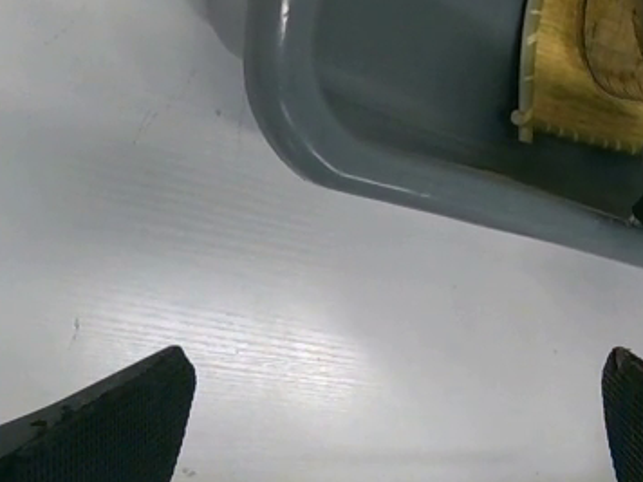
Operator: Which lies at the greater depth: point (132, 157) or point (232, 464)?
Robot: point (232, 464)
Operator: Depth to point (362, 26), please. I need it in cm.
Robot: 37.8
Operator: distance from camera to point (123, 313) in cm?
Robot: 37.3
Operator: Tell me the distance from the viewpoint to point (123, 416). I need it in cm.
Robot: 11.8
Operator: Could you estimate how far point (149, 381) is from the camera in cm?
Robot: 13.0
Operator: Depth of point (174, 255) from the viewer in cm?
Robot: 37.5
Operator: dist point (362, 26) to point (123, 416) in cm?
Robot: 30.0
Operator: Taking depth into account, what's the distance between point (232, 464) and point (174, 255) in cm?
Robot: 14.7
